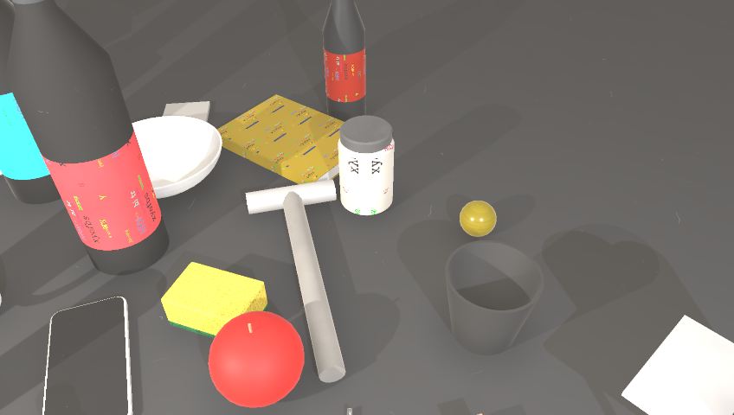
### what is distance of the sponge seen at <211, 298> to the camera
56 centimetres

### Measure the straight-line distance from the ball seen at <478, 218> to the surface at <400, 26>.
62 centimetres

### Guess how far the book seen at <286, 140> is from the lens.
80 centimetres

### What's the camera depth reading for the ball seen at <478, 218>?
65 centimetres

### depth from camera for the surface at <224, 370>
47 centimetres

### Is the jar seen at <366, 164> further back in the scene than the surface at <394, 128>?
No

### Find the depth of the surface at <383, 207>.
70 centimetres

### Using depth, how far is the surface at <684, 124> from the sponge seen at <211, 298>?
73 centimetres

